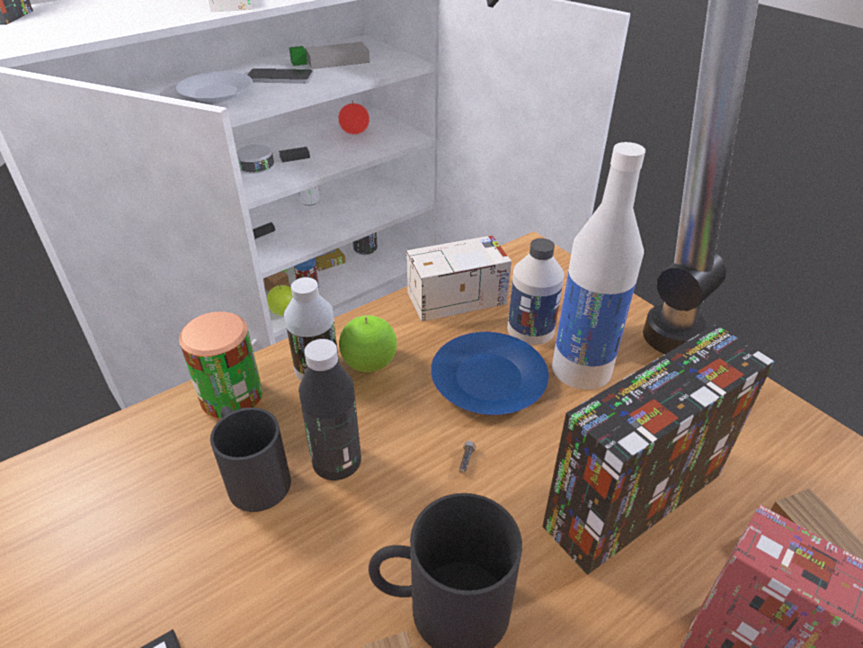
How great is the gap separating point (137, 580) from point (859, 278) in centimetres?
231.6

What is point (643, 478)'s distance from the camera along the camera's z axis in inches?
21.61

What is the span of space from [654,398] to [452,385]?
0.290 metres

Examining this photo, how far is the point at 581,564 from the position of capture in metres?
0.613

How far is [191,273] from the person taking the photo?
104.6 cm

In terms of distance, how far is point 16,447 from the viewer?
1.577m

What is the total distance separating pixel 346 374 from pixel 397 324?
10.48 inches

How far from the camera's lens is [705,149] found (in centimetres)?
69.3

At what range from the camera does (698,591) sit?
1.968 feet

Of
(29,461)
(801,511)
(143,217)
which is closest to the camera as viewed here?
(801,511)

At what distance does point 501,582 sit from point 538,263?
41.9 centimetres

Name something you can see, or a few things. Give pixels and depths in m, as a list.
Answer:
- bolt (466, 458): 0.704 m

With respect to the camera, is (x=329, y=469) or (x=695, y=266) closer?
(x=329, y=469)

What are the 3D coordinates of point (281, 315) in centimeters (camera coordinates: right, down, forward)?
(-38.2, -2.2, 163.8)

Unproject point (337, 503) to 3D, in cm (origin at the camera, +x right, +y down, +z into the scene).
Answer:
(-9.8, 18.8, 67.1)

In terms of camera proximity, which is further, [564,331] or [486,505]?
[564,331]

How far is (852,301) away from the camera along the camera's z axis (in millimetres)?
2036

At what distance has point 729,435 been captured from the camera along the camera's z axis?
2.079 feet
